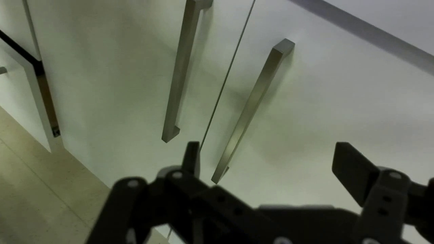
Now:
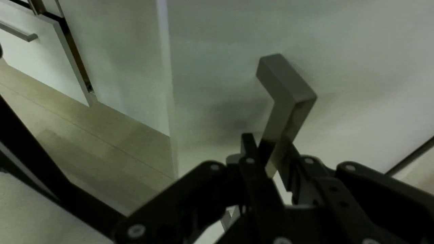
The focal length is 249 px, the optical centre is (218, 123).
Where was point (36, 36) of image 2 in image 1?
[5, 70]
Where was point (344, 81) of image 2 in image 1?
out of view
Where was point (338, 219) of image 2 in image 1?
on the gripper
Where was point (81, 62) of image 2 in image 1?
[53, 107]
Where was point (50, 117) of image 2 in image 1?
[2, 154]
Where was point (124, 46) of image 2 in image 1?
[102, 113]
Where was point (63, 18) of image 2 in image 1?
[40, 61]
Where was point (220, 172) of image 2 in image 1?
on the gripper
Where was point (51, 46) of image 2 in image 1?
[19, 85]
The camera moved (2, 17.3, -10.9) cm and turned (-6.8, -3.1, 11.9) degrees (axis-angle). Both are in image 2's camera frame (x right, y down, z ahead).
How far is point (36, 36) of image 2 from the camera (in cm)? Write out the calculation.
Match in image 1: (5, 70)
Lens distortion: small
With the camera's turn undone = (5, 70) rotated by (6.8, 3.1, -11.9) degrees = (14, 85)
Parallax in y = 85 - 36 = 49 px
Pixels from centre = 85 - 123 = -38 px
Depth = (focal length × move down - pixels from centre × move ahead) / parallax = (249 × 17.3 - (-38) × (-10.9)) / 49 = (4307.7 - 414.2) / 49 = 3893.5 / 49 = 79.5 cm
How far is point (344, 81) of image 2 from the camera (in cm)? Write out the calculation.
Match in image 1: out of view, so can't triangulate
Estimated depth ≈ 16.4 cm
